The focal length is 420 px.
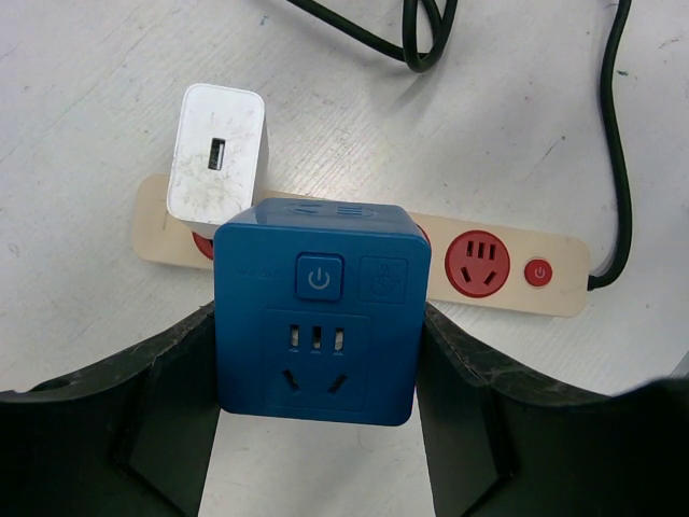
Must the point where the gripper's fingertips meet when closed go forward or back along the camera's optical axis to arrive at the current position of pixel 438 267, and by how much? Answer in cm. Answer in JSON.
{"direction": "forward", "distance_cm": 7.9}

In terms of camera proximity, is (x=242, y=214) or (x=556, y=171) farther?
(x=556, y=171)

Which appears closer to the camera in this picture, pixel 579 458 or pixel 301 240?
pixel 579 458

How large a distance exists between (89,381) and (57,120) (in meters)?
0.223

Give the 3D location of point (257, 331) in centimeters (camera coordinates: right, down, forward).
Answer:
(-2.2, 1.9, 11.9)

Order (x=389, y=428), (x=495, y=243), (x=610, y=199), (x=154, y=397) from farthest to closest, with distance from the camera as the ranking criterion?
1. (x=610, y=199)
2. (x=389, y=428)
3. (x=495, y=243)
4. (x=154, y=397)

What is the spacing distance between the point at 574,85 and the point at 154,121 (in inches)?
10.39

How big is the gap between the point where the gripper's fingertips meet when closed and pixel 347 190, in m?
0.121

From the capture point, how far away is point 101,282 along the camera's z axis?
0.238 metres

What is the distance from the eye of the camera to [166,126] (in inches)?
9.62

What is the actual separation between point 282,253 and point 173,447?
0.173 ft

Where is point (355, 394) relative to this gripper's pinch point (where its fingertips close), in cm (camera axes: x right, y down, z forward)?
(1.1, 2.1, -2.7)

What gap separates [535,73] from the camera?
0.269 meters

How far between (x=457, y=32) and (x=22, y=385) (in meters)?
0.330

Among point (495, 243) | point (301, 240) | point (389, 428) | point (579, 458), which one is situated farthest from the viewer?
point (389, 428)

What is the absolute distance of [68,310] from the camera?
23.5cm

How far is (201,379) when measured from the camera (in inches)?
4.50

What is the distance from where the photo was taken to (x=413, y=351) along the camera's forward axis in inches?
4.62

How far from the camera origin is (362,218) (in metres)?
0.129

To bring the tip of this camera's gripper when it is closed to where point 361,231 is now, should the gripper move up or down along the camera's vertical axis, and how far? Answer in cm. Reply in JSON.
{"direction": "up", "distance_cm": 2.5}

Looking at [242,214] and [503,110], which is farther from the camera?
[503,110]

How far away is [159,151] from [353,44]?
0.133 meters

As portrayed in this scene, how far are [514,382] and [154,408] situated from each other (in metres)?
0.070

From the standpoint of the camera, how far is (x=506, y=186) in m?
0.264

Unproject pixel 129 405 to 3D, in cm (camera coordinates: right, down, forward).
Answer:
(-3.7, 2.6, 7.6)

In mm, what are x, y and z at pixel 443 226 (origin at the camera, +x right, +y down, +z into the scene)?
(58, -19, 230)

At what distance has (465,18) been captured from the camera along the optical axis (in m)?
0.266
